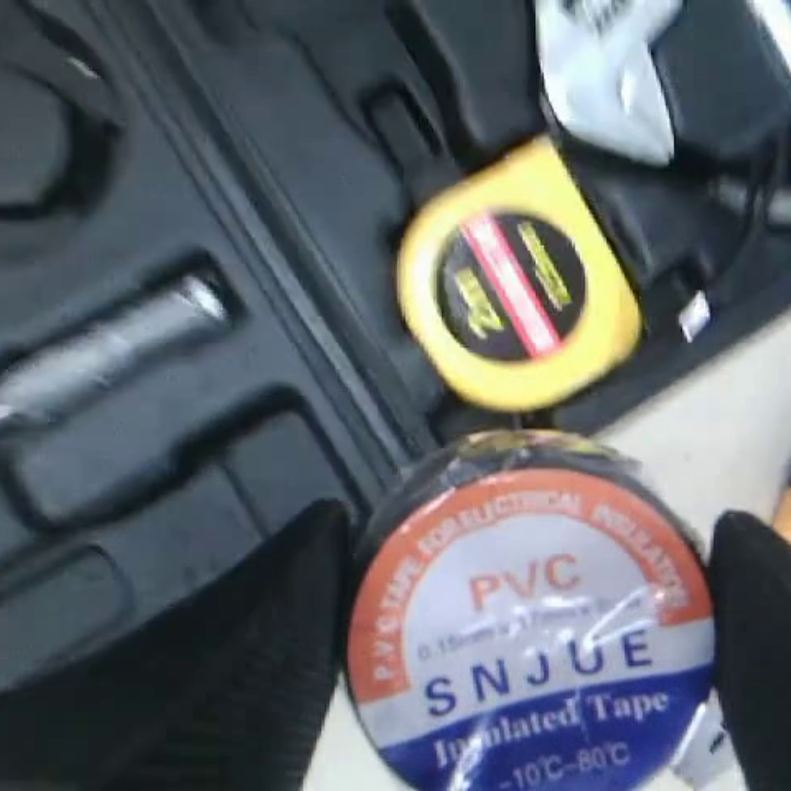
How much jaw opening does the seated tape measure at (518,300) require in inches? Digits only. 2.2
